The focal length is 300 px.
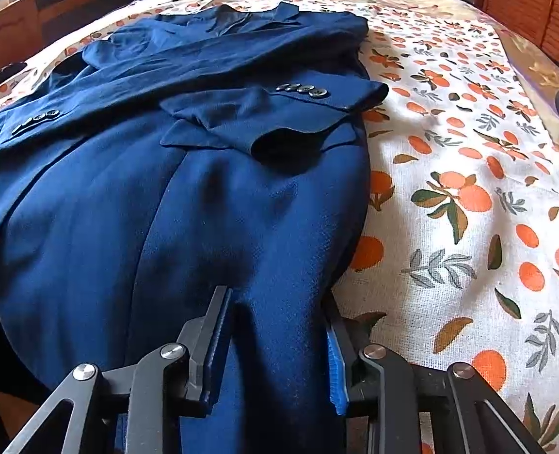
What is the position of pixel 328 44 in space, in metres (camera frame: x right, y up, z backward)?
(0.054, 0.196, -0.275)

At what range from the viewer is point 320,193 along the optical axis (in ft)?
0.468

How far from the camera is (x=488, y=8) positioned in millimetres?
915

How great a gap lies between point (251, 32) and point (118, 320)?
15.07 inches

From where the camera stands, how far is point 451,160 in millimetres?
187

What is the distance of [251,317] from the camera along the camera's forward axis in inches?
4.31

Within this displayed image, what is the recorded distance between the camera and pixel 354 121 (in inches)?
7.56

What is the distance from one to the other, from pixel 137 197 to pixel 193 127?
7.1cm

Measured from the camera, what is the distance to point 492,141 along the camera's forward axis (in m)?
0.219

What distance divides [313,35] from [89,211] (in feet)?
0.898

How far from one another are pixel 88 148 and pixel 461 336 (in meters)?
0.262

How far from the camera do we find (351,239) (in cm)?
13.4

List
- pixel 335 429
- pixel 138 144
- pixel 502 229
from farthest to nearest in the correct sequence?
pixel 138 144 > pixel 502 229 > pixel 335 429

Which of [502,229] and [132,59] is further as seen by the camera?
[132,59]

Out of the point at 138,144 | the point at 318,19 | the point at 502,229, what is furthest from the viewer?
the point at 318,19

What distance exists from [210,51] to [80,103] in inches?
6.59

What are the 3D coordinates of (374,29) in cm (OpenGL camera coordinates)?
(17.6, 36.0, -43.9)

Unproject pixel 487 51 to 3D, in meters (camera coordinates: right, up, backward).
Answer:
(0.421, 0.350, -0.411)

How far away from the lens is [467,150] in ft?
0.636

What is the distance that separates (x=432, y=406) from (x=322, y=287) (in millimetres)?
60

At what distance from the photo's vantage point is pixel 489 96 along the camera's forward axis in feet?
0.954

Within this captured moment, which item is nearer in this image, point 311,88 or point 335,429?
point 335,429

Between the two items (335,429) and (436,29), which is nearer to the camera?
(335,429)
